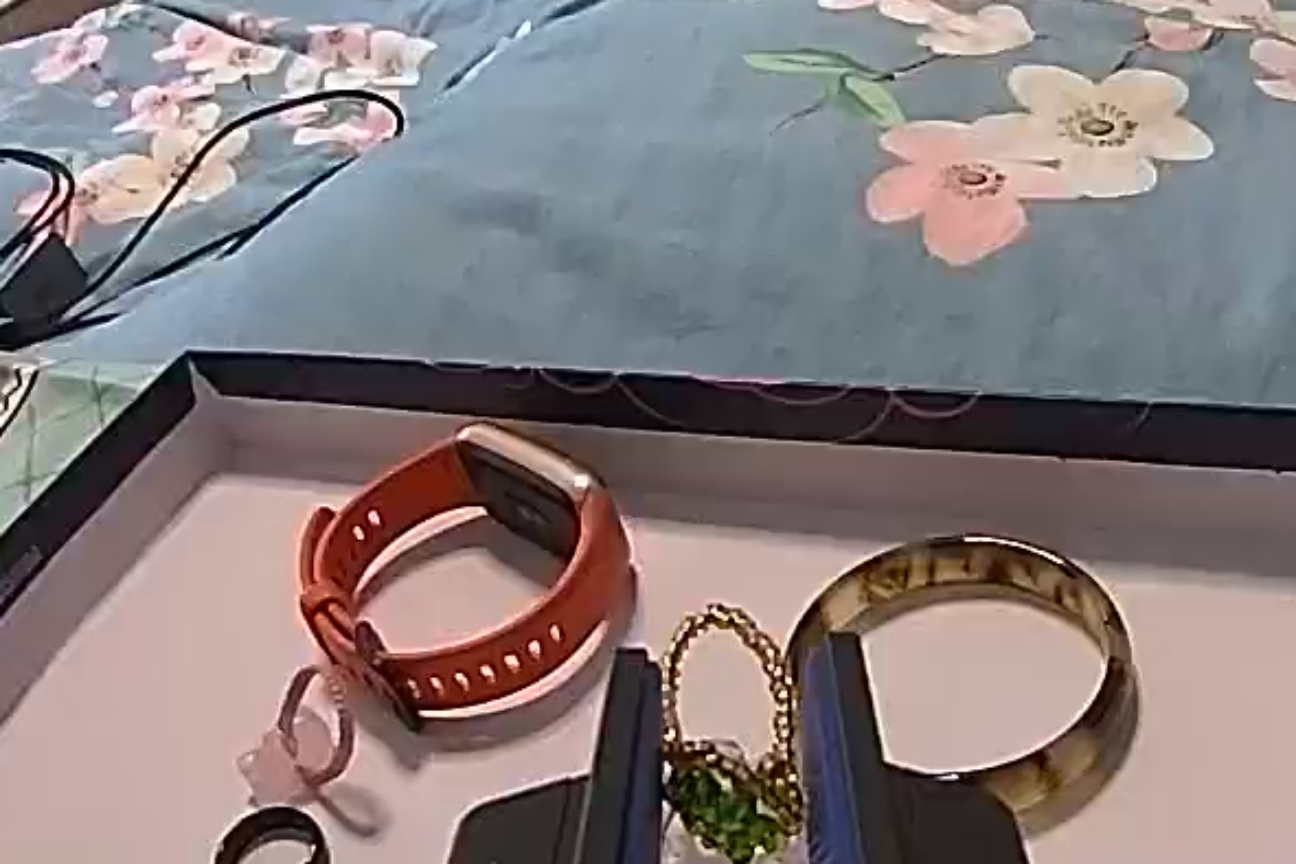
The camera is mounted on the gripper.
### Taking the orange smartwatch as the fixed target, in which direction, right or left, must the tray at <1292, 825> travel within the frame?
Left.

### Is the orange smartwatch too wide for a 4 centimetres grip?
Yep.

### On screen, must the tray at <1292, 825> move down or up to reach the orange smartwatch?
Up.

